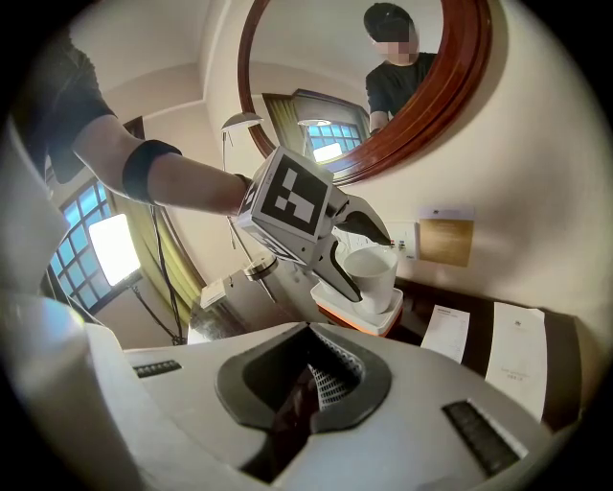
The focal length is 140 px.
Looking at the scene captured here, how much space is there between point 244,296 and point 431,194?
59.1cm

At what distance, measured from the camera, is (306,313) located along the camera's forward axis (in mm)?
333

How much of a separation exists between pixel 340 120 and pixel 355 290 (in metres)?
0.338

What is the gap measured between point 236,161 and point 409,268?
1.113 metres

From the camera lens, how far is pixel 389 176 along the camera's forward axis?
246 millimetres

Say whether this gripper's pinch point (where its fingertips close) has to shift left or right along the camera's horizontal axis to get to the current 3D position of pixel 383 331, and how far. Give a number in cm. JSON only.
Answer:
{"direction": "right", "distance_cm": 12.9}

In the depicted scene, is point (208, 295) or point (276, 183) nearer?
point (276, 183)

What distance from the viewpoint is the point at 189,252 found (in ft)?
3.194

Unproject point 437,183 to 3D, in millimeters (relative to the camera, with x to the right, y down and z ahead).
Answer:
(217, -110, 184)

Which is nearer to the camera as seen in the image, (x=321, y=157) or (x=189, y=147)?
(x=321, y=157)

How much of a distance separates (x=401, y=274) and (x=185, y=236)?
1.376 m

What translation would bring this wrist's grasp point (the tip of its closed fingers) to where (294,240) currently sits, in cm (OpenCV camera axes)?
(-0.4, -6.0, 0.8)

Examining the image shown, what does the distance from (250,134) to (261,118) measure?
300mm

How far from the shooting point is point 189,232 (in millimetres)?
958

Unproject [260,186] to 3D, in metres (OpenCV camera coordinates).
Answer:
(-0.035, -0.044, 0.095)

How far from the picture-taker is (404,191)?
0.776 feet

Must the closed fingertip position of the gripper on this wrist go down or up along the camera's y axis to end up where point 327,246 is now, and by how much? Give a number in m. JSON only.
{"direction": "up", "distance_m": 0.055}

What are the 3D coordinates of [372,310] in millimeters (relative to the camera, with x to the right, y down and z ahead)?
(106, 104, 221)

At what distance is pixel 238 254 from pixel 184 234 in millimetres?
481

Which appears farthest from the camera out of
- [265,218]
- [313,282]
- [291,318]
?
[313,282]

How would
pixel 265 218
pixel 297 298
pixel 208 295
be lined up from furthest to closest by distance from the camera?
pixel 208 295
pixel 297 298
pixel 265 218

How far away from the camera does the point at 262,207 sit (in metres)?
0.096

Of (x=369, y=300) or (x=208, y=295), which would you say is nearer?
(x=369, y=300)

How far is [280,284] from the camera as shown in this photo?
0.485 m

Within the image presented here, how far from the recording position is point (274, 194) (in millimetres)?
99

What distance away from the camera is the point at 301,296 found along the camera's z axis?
1.289 feet

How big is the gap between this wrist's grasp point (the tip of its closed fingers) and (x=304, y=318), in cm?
24.0
